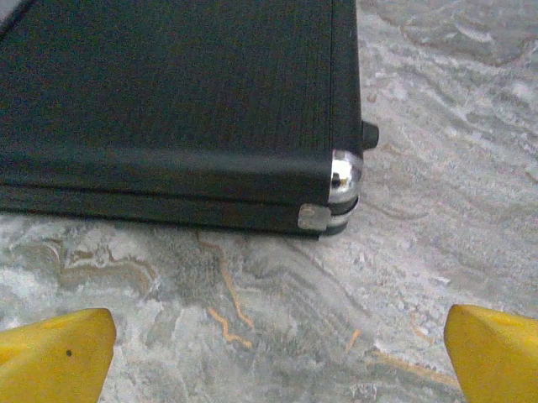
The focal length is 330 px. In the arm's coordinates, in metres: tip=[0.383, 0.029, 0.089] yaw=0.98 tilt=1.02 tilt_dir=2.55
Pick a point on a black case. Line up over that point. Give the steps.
Black case: pixel (169, 84)
Spot straight below the gripper: (278, 360)
Error right in the picture ≈ -0.051 m
Error up in the picture ≈ 0.110 m
Picture right, in the arm's axes = (cos(yaw), sin(yaw)) = (cos(0.98), sin(0.98)) = (0.557, 0.830)
Picture up, in the arm's axes = (-sin(yaw), cos(yaw)) = (-0.830, 0.557)
Move = error right · picture right + error up · picture up = -0.051 · (0.557, 0.830) + 0.110 · (-0.830, 0.557) = (-0.120, 0.019) m
Goal = tip + move = (0.383, 0.029) + (-0.120, 0.019) = (0.263, 0.048) m
Length of the move = √((-0.120)² + 0.019²) = 0.121 m
Lined up to begin with (within 0.02 m)? 0.121 ≥ 0.02, so no
